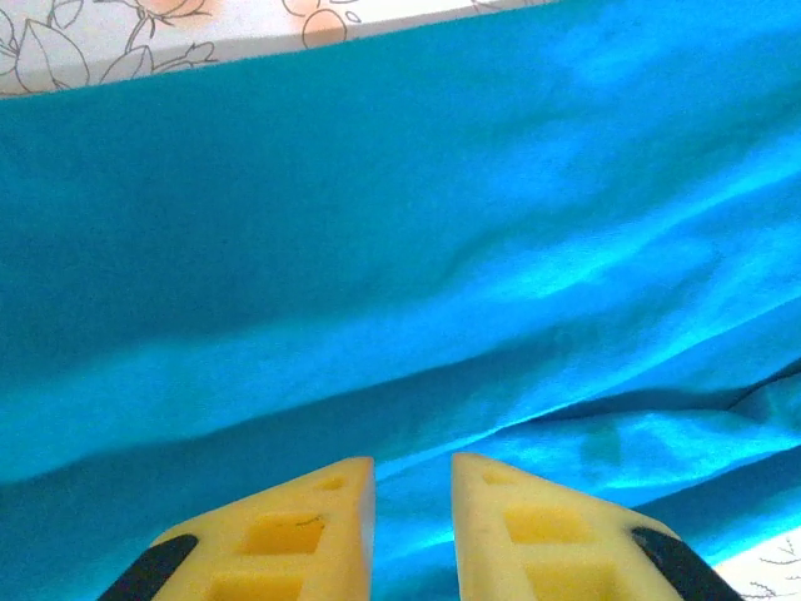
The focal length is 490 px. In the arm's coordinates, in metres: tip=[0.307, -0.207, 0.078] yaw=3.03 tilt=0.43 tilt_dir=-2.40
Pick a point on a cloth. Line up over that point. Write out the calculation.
Cloth: pixel (505, 234)
Spot straight below the gripper: (357, 392)
Error right in the picture ≈ 0.044 m
Error up in the picture ≈ 0.047 m
Picture right, in the arm's axes = (cos(yaw), sin(yaw)) = (cos(3.03), sin(3.03)) = (-0.994, 0.111)
Picture up, in the arm's axes = (-sin(yaw), cos(yaw)) = (-0.111, -0.994)
Move = error right × picture right + error up × picture up = 0.044 × (-0.994, 0.111) + 0.047 × (-0.111, -0.994) = (-0.049, -0.042) m
Target = tip + move = (0.307, -0.207) + (-0.049, -0.042) = (0.258, -0.249) m
Distance to move = √((-0.049)² + (-0.042)²) = 0.065 m
Lined up already (within 0.02 m)? 0.065 ≥ 0.02, so no
